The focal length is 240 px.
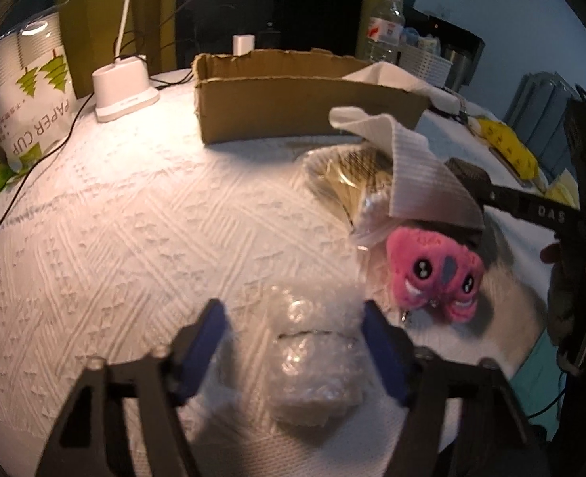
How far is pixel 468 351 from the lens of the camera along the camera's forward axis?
119mm

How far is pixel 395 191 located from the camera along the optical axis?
143 millimetres

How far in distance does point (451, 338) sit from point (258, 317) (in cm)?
12.5

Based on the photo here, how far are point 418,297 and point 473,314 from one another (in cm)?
4.6

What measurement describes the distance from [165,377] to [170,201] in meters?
0.14

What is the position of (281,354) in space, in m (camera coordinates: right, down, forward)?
(-0.004, 0.042, 0.081)

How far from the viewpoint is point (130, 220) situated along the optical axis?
148 millimetres

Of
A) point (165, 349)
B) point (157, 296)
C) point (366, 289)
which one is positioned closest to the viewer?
point (165, 349)

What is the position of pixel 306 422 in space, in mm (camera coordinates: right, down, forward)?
(6, 72, 76)

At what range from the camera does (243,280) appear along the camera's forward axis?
13.5cm

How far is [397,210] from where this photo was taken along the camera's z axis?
0.15m

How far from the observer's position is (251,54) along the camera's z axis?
9.38 inches

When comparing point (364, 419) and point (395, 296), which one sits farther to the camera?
point (395, 296)

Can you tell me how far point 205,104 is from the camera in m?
0.17

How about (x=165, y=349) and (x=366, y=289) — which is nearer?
(x=165, y=349)

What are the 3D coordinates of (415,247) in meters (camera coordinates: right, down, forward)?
(0.071, 0.005, 0.129)

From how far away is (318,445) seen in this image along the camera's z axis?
86mm

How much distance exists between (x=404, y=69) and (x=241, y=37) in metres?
0.38

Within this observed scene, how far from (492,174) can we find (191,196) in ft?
1.32

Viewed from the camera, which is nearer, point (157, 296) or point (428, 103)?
point (157, 296)

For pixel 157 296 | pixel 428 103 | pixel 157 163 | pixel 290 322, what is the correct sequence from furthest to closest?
1. pixel 428 103
2. pixel 157 163
3. pixel 157 296
4. pixel 290 322

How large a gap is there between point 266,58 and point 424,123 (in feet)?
0.87

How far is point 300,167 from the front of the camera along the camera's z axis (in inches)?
8.03
